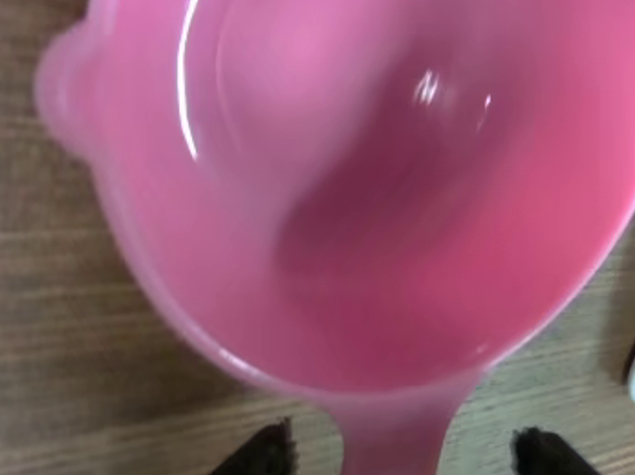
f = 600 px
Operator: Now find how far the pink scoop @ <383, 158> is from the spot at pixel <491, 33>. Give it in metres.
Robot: 0.025
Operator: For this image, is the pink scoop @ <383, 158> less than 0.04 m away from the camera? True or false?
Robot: false
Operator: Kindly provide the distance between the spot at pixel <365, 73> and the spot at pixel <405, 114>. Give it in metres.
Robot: 0.009
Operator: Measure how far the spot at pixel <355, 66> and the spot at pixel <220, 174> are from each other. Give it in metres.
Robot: 0.025
